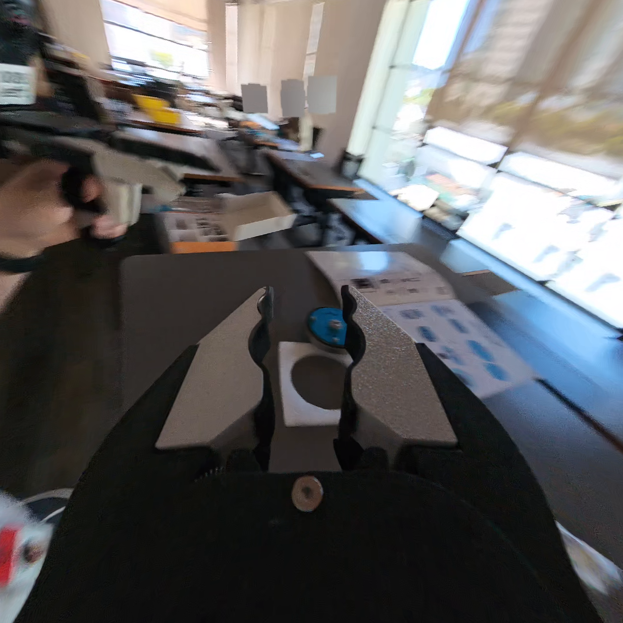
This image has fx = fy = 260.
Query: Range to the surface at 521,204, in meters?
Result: 2.988 meters
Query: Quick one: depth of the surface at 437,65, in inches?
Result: 136.9 inches
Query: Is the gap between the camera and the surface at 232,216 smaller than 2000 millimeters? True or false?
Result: true
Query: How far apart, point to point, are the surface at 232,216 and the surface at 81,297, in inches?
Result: 50.8 inches
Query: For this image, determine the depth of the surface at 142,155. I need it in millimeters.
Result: 266 millimeters
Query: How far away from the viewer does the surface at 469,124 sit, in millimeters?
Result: 3263 millimeters
